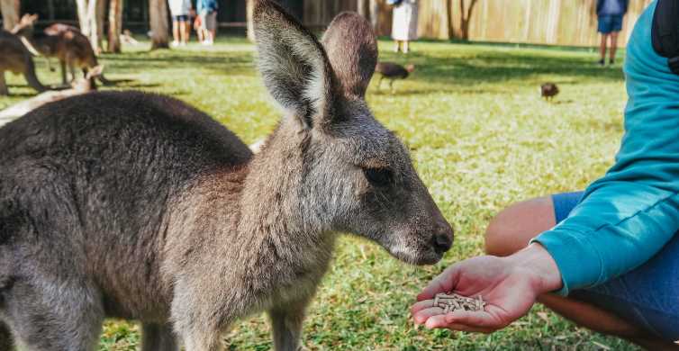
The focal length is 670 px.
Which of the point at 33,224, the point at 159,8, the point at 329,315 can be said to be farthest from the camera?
the point at 159,8

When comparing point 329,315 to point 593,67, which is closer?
point 329,315

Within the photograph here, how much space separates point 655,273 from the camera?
1.60 meters

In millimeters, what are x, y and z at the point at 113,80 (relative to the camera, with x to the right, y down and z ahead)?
(-2604, -1097, 7688)

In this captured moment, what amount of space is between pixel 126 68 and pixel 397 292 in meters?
7.83

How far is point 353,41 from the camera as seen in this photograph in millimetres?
1875

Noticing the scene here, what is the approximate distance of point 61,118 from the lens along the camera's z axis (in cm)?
187

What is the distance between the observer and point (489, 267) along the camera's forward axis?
1544 millimetres

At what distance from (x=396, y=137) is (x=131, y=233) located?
0.78 m

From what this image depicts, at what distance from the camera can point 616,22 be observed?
35.2ft

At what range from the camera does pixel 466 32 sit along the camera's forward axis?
18.5 m

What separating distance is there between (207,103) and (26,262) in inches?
186

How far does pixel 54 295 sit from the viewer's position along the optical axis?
1697 mm

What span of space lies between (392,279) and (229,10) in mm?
19578

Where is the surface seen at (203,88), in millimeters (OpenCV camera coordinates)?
(-1505, -959, 7348)

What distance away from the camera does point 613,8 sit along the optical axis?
1070 centimetres

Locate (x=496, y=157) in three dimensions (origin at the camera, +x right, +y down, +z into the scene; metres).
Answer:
(1.09, -0.12, 4.60)

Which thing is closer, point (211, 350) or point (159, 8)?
point (211, 350)

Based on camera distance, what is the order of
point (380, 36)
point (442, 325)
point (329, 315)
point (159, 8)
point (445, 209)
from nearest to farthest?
point (442, 325) < point (329, 315) < point (445, 209) < point (159, 8) < point (380, 36)

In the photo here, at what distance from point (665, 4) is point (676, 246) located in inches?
22.4

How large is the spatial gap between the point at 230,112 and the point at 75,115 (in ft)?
13.0

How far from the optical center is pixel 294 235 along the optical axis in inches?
68.0
